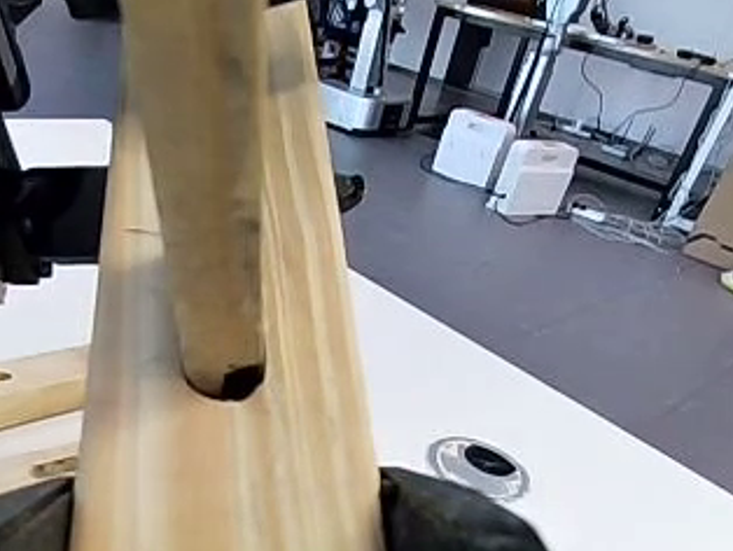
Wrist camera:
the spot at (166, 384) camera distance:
9.6 cm.
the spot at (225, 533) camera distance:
8.2 cm.
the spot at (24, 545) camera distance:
6.9 cm.
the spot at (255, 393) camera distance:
9.6 cm.
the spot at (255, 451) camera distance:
9.0 cm.
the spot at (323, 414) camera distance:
9.6 cm.
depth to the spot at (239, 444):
9.1 cm.
